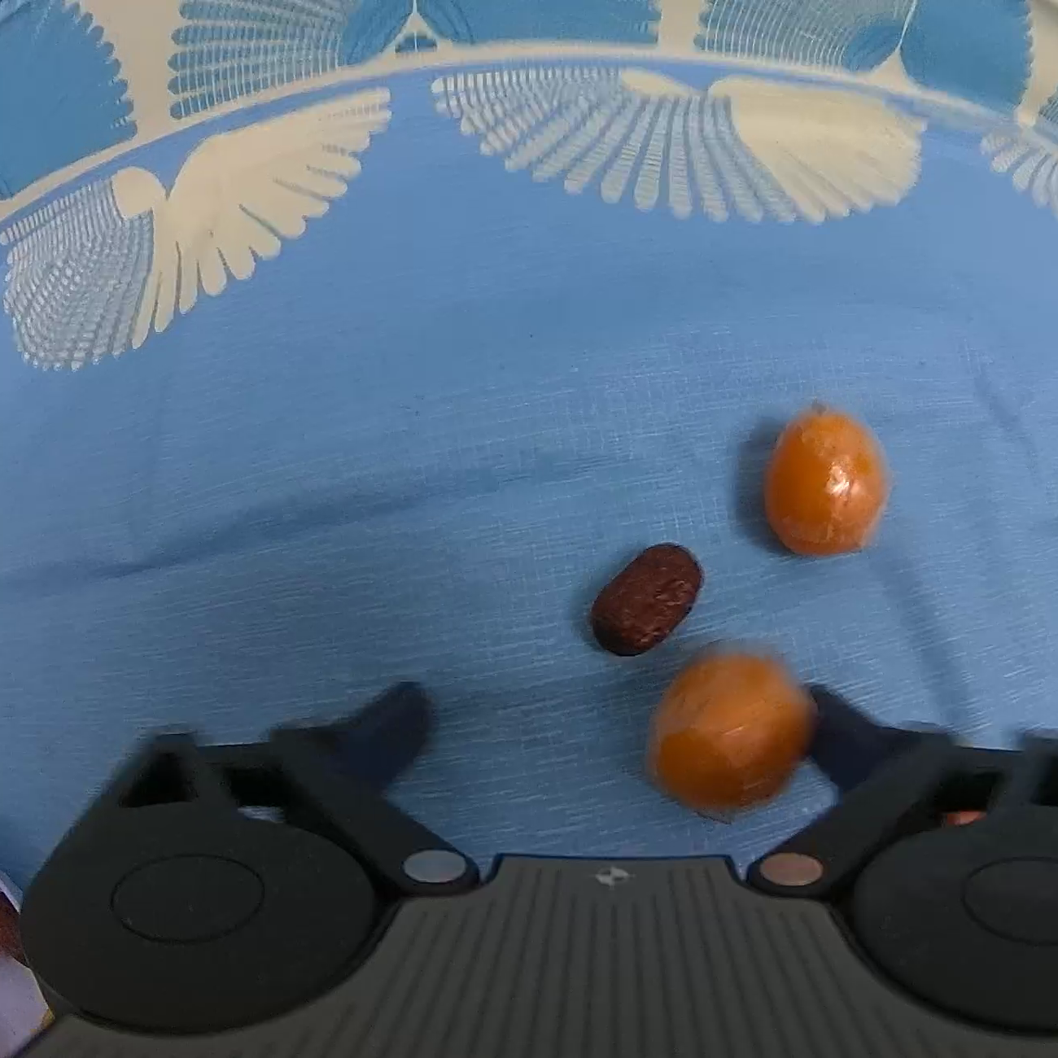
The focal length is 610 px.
Question: Can you see whether the blue cloth at pixel (x=391, y=489) or the dark date at pixel (x=648, y=601) is farther from the camera?
a. the dark date
b. the blue cloth
Answer: b. the blue cloth

Question: What's the z-distance of the wrapped orange fruit at pixel (x=729, y=737) from the camera?
a. 14 in
b. 3 in
c. 8 in
d. 5 in
Answer: d. 5 in

Question: How far does the dark date at pixel (x=648, y=601) sit from the blue cloth at pixel (x=391, y=489)?
a. 1 in
b. 7 in
c. 2 in
d. 3 in
Answer: d. 3 in

